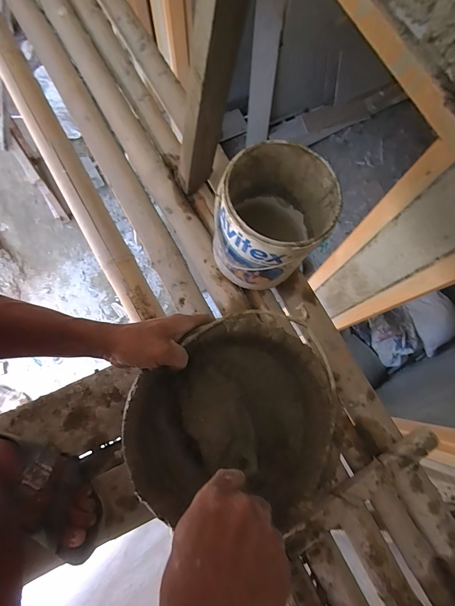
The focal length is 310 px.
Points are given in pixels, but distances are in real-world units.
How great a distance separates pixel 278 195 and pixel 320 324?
0.268m

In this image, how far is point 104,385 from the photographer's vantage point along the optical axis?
0.501m

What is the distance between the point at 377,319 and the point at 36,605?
2711mm

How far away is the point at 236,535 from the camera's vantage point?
203 millimetres

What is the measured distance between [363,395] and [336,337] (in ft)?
0.401

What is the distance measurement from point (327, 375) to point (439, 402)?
1.762m

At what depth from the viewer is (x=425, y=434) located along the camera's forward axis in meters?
0.577

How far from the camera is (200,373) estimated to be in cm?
38.3

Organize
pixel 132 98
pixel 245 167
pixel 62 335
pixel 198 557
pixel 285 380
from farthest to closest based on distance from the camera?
1. pixel 132 98
2. pixel 245 167
3. pixel 285 380
4. pixel 62 335
5. pixel 198 557

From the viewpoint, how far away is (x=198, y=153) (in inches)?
24.09

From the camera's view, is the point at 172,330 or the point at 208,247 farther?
the point at 208,247

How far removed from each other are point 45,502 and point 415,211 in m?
0.804

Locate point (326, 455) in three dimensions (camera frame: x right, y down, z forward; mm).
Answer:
(113, 177, 358)

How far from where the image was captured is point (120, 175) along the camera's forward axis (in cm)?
72.8

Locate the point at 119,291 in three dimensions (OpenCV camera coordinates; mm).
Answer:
(-216, -20, 616)

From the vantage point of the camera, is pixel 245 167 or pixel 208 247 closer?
pixel 245 167

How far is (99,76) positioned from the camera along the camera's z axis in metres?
0.791

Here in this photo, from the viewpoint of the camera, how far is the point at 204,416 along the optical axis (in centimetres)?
36.8

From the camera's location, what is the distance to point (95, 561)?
1.537 m

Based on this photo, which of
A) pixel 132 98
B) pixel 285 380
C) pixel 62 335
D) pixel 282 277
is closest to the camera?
pixel 62 335

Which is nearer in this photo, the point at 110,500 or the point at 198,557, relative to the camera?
the point at 198,557

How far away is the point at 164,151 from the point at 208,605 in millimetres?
800

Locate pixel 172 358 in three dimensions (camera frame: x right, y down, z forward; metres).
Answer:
(-0.060, 0.061, 0.336)
